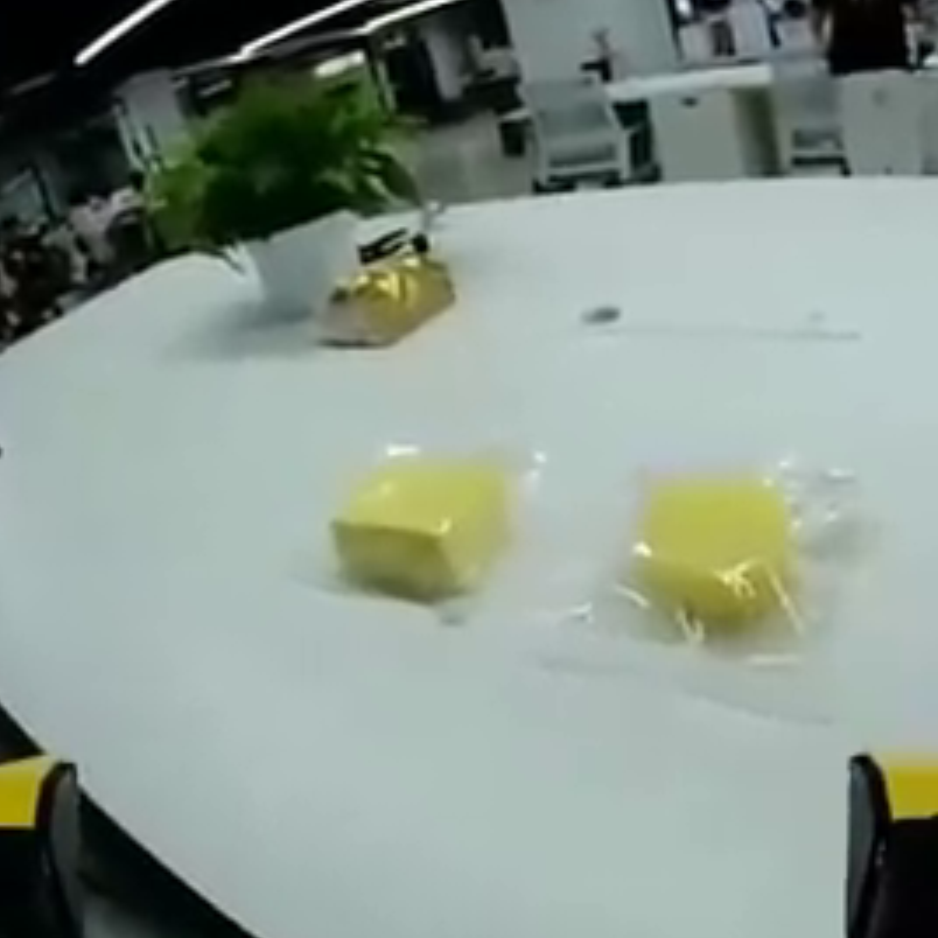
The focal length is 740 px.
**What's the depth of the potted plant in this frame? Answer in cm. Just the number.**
86.6

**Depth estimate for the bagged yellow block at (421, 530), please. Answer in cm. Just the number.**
39.8

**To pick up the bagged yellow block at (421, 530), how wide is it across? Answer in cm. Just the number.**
10.0

